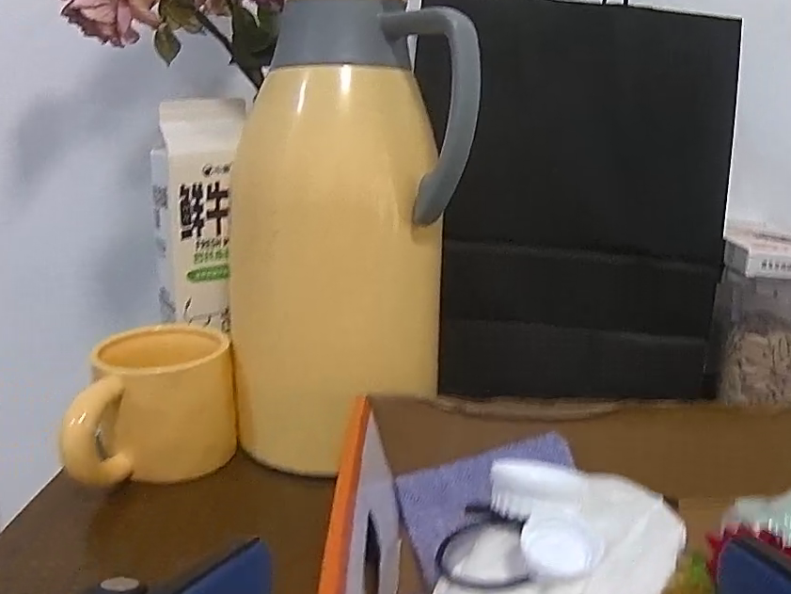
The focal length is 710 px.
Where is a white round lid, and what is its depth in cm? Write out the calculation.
Location: (560, 548)
Edges: (521, 546), (603, 546)
Span in pixels = 603 − 521 = 82 px
True span ≈ 3.0 cm
Depth = focal length × true span / span in pixels = 710 × 3.0 / 82 = 26.0 cm
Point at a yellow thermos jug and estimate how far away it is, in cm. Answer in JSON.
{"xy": [346, 187], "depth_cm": 38.0}
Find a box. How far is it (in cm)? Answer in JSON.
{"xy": [199, 132], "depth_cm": 45.4}
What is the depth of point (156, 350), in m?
0.448
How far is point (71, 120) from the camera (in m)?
0.595
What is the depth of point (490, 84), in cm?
50.9
